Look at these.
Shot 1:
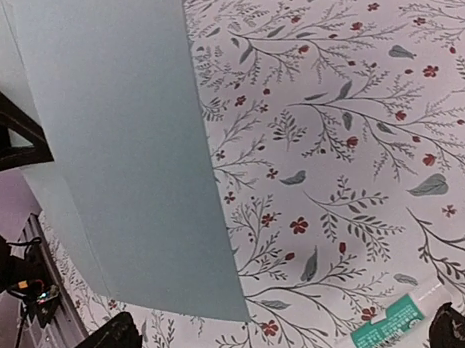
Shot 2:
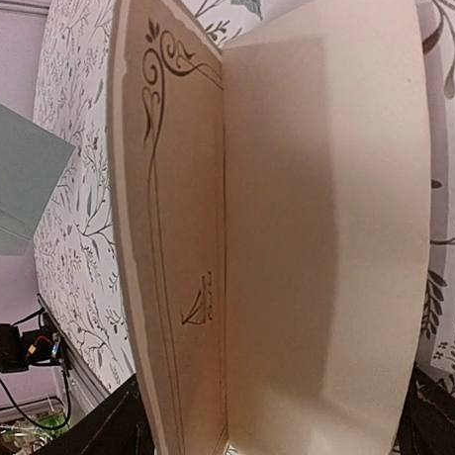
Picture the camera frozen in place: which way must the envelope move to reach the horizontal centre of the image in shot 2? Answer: right
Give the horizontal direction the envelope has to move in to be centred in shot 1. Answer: right
